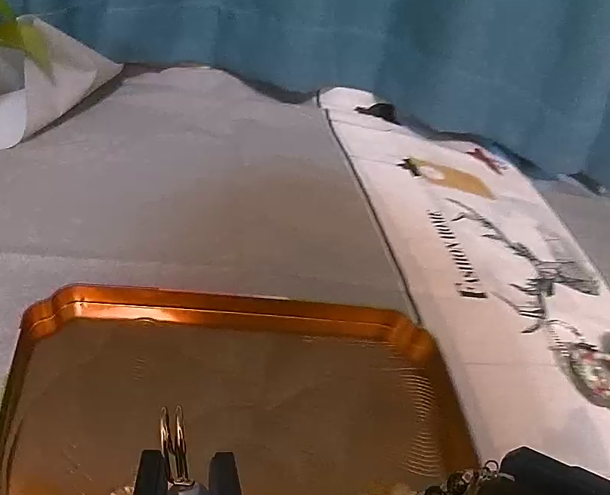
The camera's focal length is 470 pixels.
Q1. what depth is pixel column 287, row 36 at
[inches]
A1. 21.1 in

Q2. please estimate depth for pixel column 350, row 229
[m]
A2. 0.391 m

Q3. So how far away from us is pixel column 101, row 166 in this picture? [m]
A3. 0.385 m

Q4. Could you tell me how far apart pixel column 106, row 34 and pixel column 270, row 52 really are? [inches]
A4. 7.8 in

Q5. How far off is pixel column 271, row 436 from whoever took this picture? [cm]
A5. 22.1 cm

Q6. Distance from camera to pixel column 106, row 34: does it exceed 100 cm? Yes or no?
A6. No

